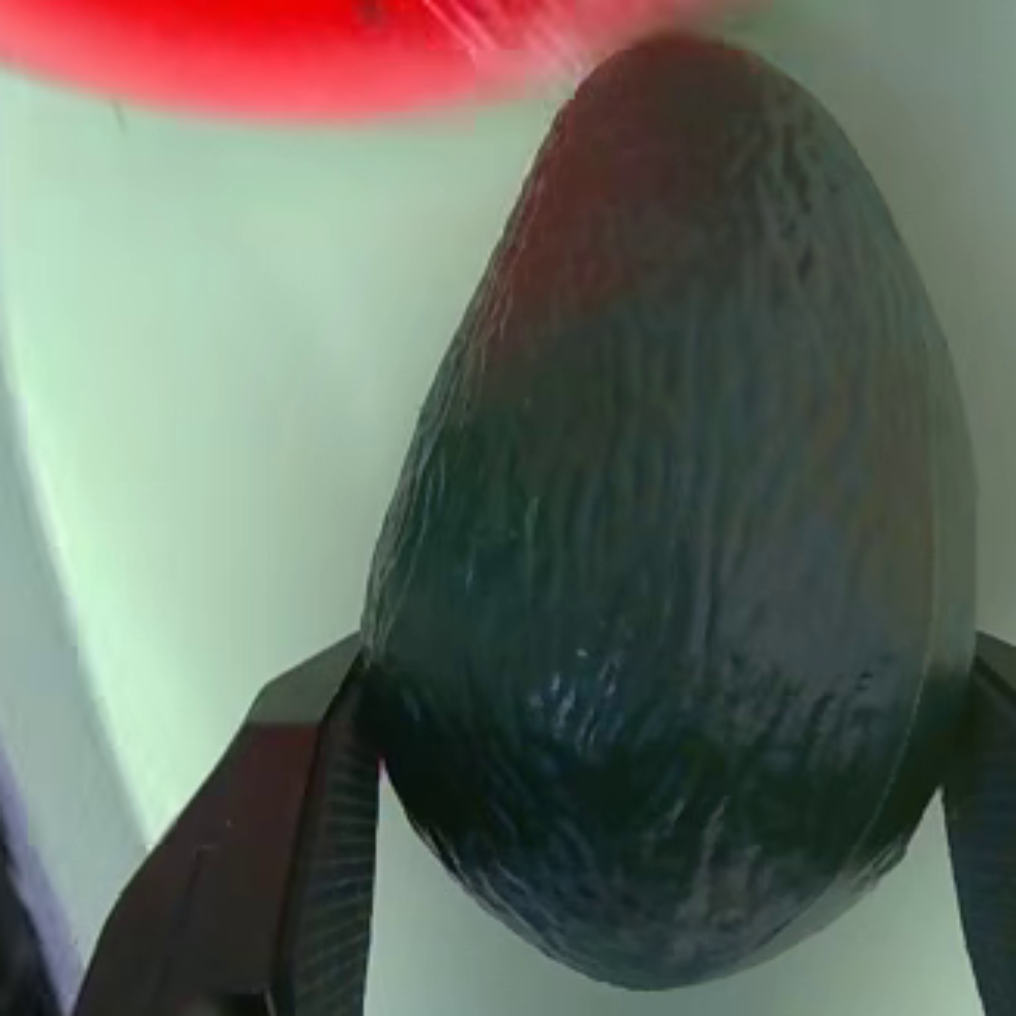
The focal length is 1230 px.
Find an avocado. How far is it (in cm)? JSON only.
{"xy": [669, 626], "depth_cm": 9.7}
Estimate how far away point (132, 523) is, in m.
0.176
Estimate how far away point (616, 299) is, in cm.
9.7
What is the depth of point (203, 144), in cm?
17.0
